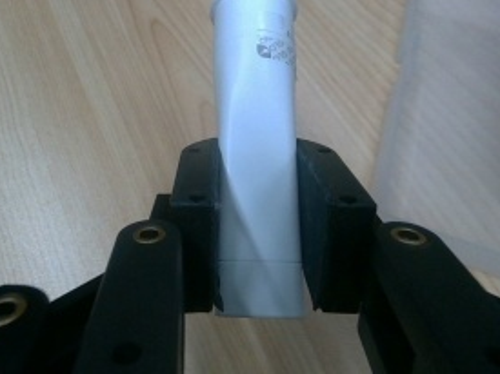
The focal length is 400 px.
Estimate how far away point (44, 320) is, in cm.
5.7
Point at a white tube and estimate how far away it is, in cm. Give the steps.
Pixel: (259, 157)
Opposite edges: (220, 148), (294, 147)
Size in the image = sqrt((294 - 220)**2 + (148 - 147)**2) = 74 px
Real size ~ 1.9 cm
Distance = focal length * real size / size in the image = 400 * 1.9 / 74 = 10.3 cm
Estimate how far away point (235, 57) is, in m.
0.114
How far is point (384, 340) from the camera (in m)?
0.067
